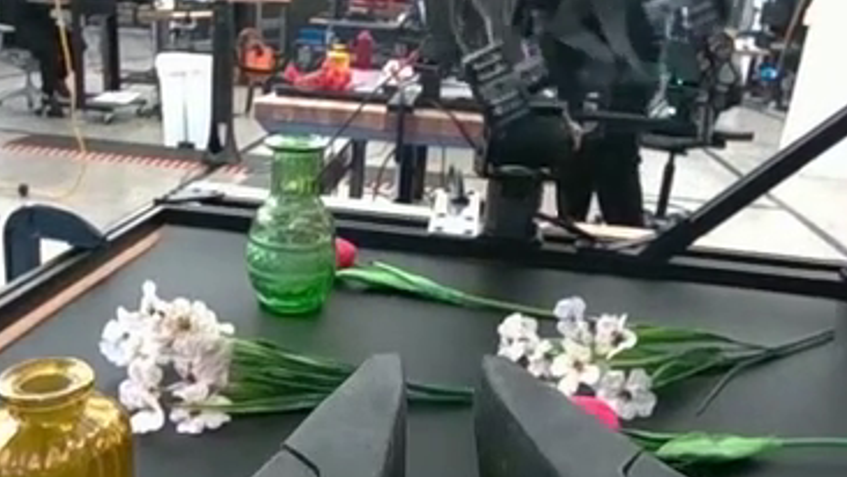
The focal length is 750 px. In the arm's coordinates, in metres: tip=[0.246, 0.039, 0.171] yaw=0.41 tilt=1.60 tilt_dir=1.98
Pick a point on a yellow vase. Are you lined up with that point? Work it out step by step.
Yellow vase: pixel (52, 475)
Where the gripper would land, going straight down: below the picture
Offset right in the picture ≈ -0.129 m
Offset up in the picture ≈ 0.145 m
Picture right, in the arm's axes = (cos(yaw), sin(yaw)) = (cos(0.41), sin(0.41)) = (0.917, 0.399)
Picture up, in the arm's axes = (-sin(yaw), cos(yaw)) = (-0.399, 0.917)
Move = offset right · picture right + offset up · picture up = -0.129 · (0.917, 0.399) + 0.145 · (-0.399, 0.917) = (-0.176, 0.081) m
Target = tip + move = (0.246, 0.039) + (-0.176, 0.081) = (0.070, 0.120) m
Distance to move = √((-0.176)² + 0.081²) = 0.194 m
Lined up (within 0.02 m)? 0.194 ≥ 0.02, so no
